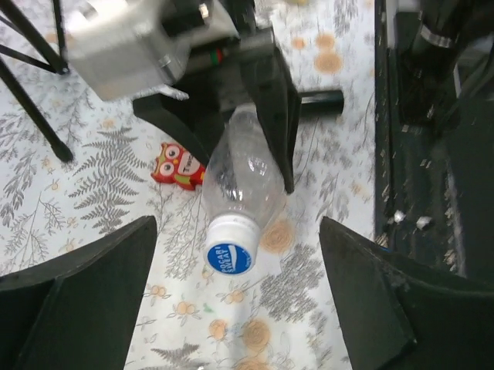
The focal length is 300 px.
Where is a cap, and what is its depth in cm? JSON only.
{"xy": [234, 234], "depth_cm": 16.3}
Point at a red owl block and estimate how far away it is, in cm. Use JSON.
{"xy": [177, 166], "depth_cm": 36.6}
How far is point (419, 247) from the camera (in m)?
0.329
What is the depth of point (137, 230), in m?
0.123
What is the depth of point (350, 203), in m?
0.350
